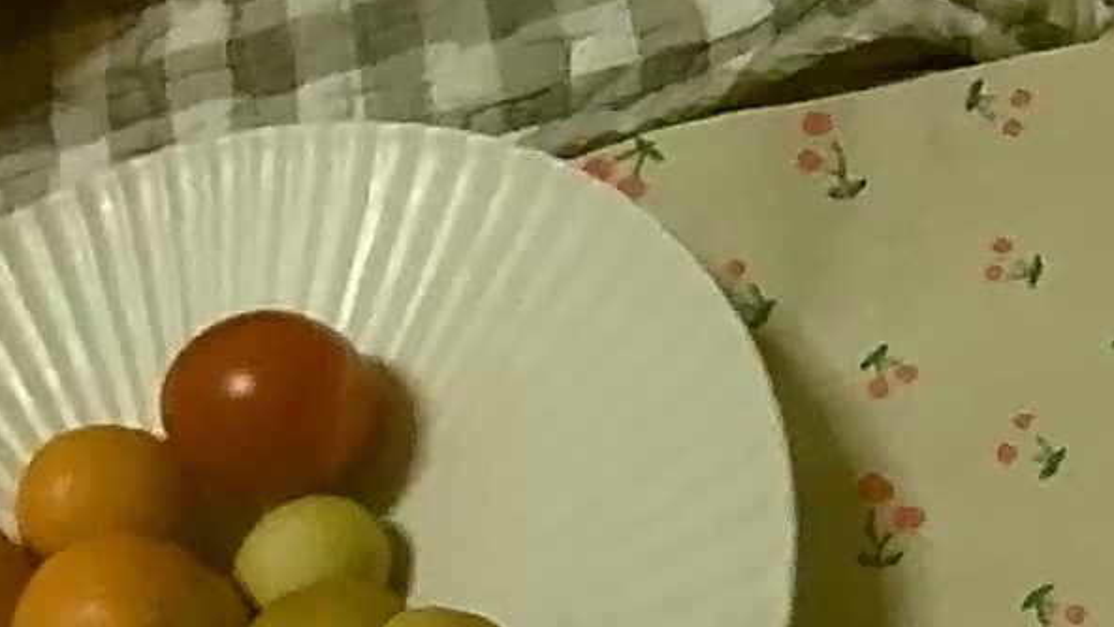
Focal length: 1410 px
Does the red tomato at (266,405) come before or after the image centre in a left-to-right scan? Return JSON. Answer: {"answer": "before"}
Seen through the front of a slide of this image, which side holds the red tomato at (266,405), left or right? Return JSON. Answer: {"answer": "left"}
